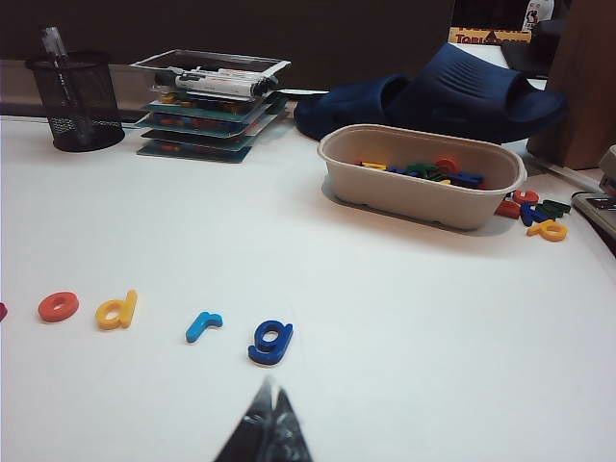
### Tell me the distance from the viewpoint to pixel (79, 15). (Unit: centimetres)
Approximately 65.8 cm.

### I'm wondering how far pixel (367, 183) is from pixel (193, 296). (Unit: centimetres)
18.5 cm or so.

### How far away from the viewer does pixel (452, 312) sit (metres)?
Depth: 0.312 m.

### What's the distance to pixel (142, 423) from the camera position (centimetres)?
I'd say 23.7 cm.

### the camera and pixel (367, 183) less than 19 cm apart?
No

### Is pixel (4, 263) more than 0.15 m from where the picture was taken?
Yes

